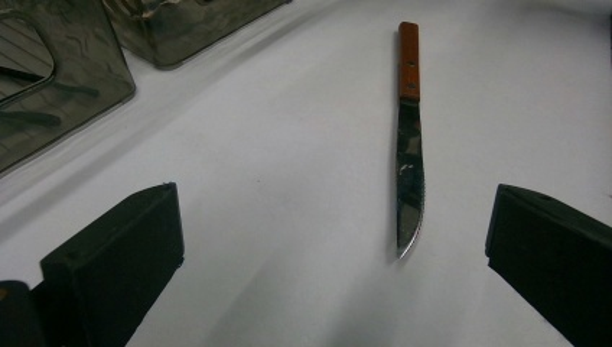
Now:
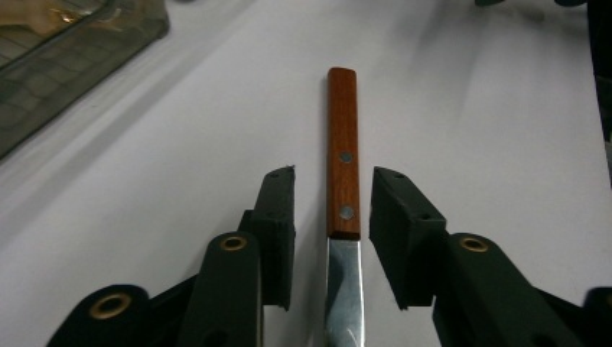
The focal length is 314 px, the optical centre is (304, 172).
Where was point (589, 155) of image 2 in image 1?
[597, 92]
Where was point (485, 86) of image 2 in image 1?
[516, 48]
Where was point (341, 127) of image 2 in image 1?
[408, 50]
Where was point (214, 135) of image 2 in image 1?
[325, 51]
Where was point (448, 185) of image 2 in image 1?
[481, 93]
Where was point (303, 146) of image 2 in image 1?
[382, 63]
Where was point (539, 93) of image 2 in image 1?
[560, 56]
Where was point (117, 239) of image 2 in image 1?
[272, 87]
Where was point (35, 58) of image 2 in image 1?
out of view
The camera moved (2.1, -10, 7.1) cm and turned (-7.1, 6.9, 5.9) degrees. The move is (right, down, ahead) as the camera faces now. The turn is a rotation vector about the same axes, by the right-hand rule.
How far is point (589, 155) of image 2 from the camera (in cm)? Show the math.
Match in image 1: (597, 92)
Lens distortion: small
With the camera's turn undone = (597, 92) rotated by (7.1, -6.9, -5.9) degrees = (533, 32)
Parallax in y = 32 - 155 = -123 px
Pixels from centre = 32 - 172 = -140 px
Depth = (focal length * move down - pixels from centre * move ahead) / parallax = (314 * (-10) - (-140) * 7.1) / (-123) = (-3140 - (-994)) / (-123) = -2146 / (-123) = 17.4 cm
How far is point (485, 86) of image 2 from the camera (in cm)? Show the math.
Match in image 1: (516, 48)
Lens distortion: small
With the camera's turn undone = (516, 48) rotated by (7.1, -6.9, -5.9) degrees = (460, -8)
Parallax in y = -8 - 86 = -94 px
Pixels from centre = -8 - 172 = -180 px
Depth = (focal length * move down - pixels from centre * move ahead) / parallax = (314 * (-10) - (-180) * 7.1) / (-94) = (-3140 - (-1278)) / (-94) = -1862 / (-94) = 19.8 cm
